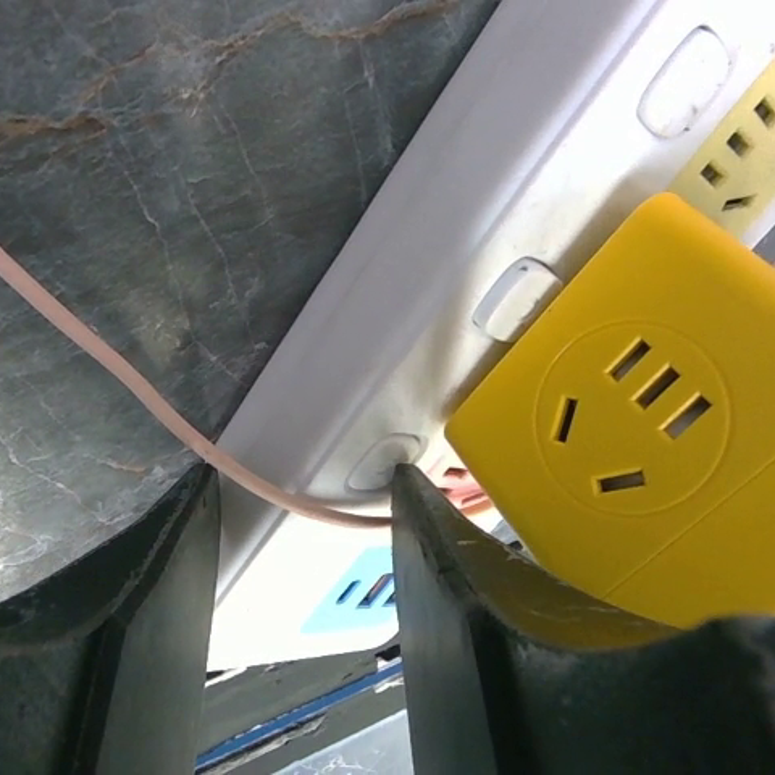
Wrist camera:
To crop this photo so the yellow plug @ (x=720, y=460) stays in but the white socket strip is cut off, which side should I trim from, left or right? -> left
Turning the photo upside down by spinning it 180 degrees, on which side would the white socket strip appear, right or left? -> left
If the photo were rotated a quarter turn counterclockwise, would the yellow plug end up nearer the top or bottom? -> top
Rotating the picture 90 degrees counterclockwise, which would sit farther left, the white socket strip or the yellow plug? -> the white socket strip
